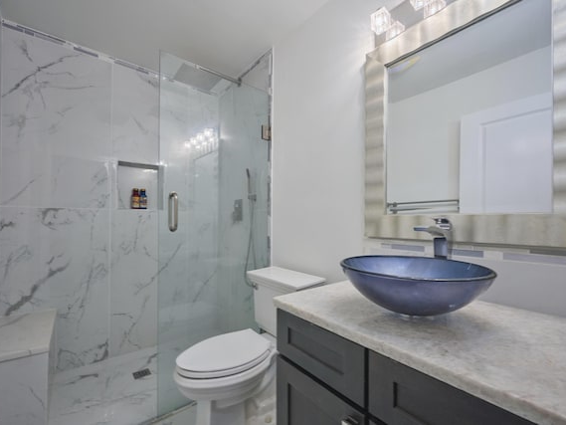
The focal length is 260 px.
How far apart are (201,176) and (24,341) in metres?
1.35

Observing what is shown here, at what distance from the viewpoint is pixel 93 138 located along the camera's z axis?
212cm

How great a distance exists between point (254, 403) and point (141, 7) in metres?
2.36

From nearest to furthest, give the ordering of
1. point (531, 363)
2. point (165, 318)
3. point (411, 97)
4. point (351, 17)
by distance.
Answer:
point (531, 363) < point (411, 97) < point (351, 17) < point (165, 318)

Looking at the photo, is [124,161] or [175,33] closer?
[175,33]

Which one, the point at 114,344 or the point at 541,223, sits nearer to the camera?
the point at 541,223

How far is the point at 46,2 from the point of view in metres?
1.65

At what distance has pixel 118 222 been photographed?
7.24ft

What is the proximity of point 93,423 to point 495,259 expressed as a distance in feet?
7.23

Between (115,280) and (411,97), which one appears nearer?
(411,97)

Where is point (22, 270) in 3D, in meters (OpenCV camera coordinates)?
(-1.81, 0.40, 1.87)

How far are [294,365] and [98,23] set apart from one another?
2393 millimetres

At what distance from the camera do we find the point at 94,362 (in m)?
2.08

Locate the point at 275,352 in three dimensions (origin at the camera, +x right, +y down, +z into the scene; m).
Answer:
(-0.04, 0.73, 1.37)

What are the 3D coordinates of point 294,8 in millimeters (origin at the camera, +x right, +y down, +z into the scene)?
(74, -1247, 1608)

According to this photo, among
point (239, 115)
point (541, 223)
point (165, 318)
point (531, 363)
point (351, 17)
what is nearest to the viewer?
point (531, 363)

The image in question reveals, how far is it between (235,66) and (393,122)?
1.63 metres

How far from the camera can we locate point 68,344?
200 cm

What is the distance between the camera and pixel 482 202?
92 centimetres

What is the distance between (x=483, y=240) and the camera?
89 cm

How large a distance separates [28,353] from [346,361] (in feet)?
5.25

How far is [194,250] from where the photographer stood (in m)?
1.95

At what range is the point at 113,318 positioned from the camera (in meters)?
2.17
